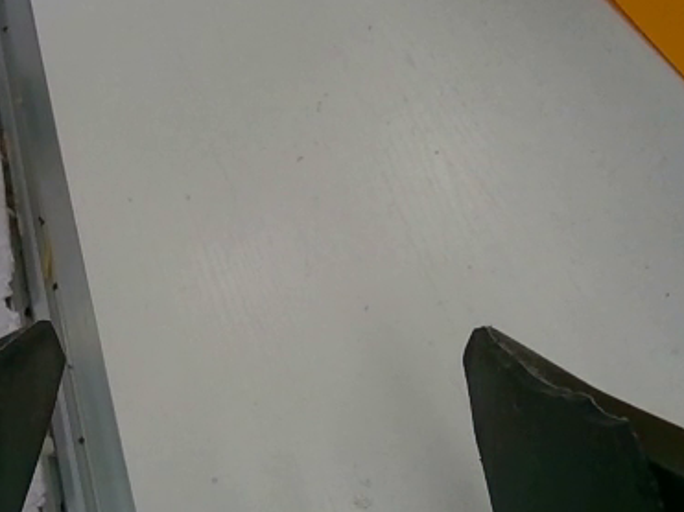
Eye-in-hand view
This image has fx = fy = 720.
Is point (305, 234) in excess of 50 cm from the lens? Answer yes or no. no
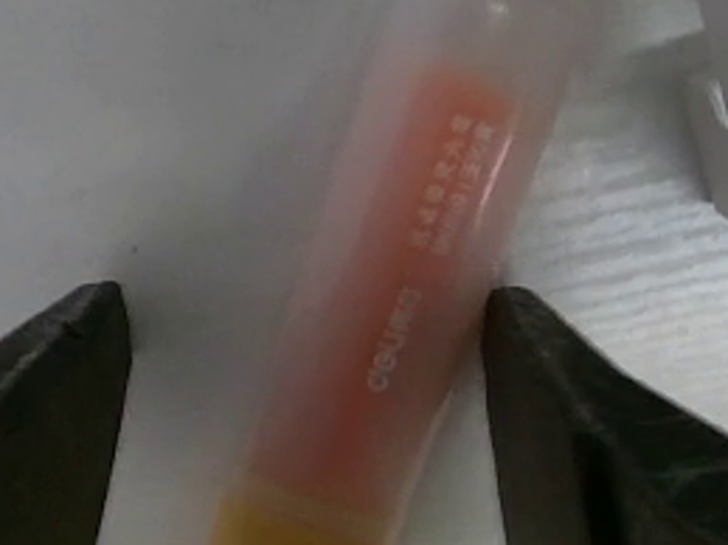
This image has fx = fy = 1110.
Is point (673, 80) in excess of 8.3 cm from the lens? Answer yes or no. yes
